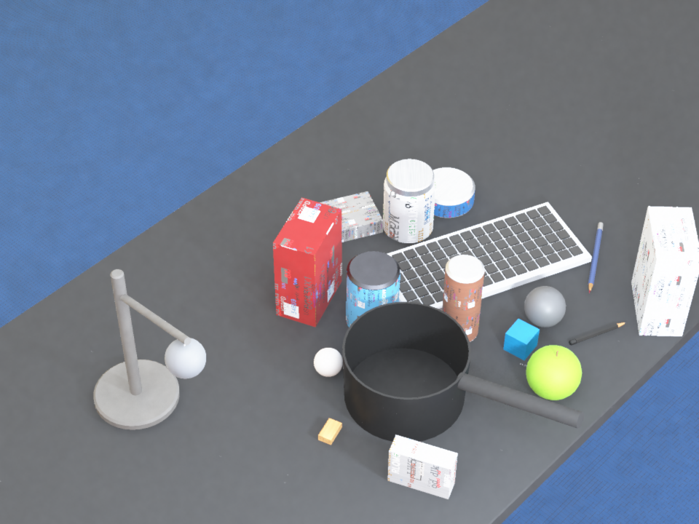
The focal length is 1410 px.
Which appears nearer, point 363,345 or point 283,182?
point 363,345

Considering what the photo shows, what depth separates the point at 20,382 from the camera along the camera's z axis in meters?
1.934

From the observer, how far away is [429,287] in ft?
6.692

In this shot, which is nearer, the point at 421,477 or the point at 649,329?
the point at 421,477

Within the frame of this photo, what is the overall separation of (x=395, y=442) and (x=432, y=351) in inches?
8.44

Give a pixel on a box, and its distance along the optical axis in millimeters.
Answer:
[665,271], 1904 millimeters

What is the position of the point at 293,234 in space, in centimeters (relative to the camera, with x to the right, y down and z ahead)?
(-7.7, -3.7, 192.7)

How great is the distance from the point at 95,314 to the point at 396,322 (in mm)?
438

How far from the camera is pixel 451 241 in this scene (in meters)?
2.107

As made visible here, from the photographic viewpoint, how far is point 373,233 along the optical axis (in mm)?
2136

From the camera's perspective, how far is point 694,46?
2.471m

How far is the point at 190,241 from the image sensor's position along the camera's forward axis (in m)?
2.125

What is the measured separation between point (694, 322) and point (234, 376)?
663mm

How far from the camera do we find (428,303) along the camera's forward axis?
2.017 m

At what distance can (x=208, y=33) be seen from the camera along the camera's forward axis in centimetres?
401.9

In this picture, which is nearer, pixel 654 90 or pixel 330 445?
pixel 330 445

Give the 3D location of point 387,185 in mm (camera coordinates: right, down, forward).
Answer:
(56, -113, 2069)

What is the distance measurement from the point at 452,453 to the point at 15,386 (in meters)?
0.613

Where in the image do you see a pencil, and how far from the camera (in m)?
(595,333), 1.993 m
